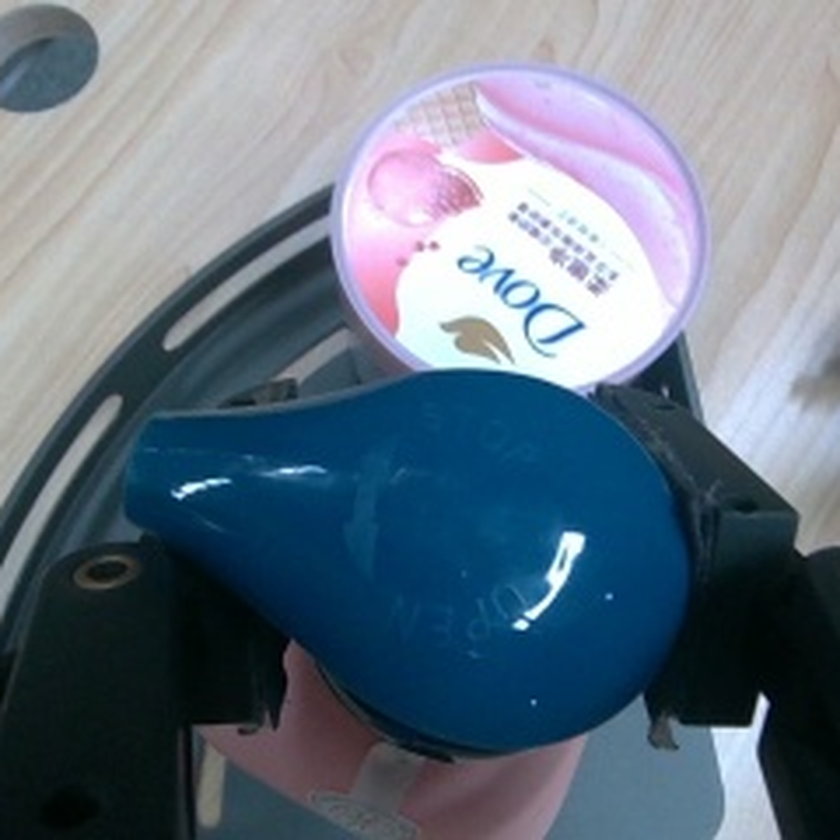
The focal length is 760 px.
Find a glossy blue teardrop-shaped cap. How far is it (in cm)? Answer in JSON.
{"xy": [432, 516], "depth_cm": 7.4}
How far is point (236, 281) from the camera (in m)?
0.26
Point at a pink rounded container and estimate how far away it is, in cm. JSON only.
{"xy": [519, 236], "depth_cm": 19.2}
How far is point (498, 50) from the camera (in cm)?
29.2
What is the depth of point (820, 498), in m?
0.25
